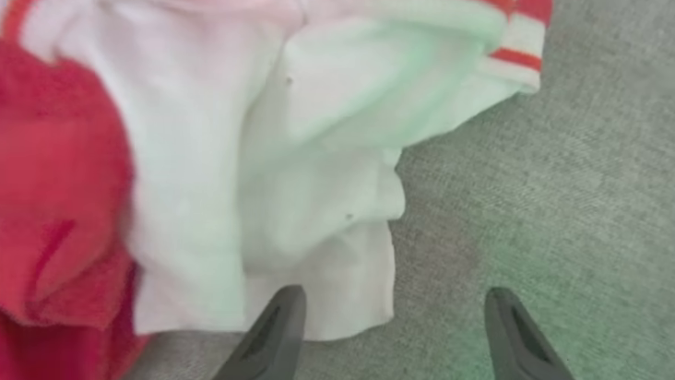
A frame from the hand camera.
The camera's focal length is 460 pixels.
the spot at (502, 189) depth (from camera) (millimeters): 121
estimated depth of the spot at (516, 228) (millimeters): 118
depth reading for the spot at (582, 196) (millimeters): 119
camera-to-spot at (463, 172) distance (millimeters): 124
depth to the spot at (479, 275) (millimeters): 115
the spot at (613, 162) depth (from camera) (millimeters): 121
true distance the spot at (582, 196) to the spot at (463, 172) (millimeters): 33
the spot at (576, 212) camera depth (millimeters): 118
